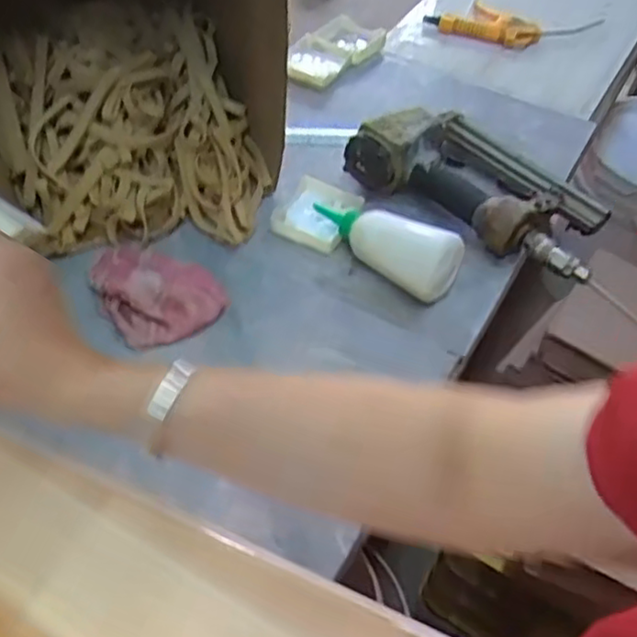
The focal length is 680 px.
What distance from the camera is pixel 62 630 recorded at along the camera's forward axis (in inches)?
16.92

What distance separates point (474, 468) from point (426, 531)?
0.051m

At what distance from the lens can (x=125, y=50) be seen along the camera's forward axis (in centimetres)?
67.5

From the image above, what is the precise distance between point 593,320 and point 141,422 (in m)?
0.624

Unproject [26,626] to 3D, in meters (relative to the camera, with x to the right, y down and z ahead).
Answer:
(-0.187, 0.197, 0.431)

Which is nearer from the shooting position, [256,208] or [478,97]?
[256,208]

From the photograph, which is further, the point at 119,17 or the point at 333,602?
the point at 119,17

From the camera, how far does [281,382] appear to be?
38.0 centimetres

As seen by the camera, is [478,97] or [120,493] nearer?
[120,493]

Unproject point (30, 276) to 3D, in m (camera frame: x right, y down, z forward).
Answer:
(-0.160, -0.023, 0.374)

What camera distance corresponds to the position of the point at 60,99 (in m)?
0.642

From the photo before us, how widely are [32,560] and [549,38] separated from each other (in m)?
0.865

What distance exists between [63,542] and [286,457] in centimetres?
19.7

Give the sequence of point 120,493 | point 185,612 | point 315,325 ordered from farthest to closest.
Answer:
1. point 315,325
2. point 120,493
3. point 185,612

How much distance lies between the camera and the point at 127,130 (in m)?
0.652

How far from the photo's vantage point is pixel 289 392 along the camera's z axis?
375 mm

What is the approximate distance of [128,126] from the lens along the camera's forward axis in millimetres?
651

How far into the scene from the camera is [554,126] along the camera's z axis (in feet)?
2.610

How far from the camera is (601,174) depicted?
126.5cm

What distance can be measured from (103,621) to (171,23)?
56.7cm

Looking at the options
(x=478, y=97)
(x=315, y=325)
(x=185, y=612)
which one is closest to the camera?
(x=185, y=612)

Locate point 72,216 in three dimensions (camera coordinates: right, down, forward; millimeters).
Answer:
(-239, -99, 655)

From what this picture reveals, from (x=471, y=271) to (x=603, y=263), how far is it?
13.79 inches
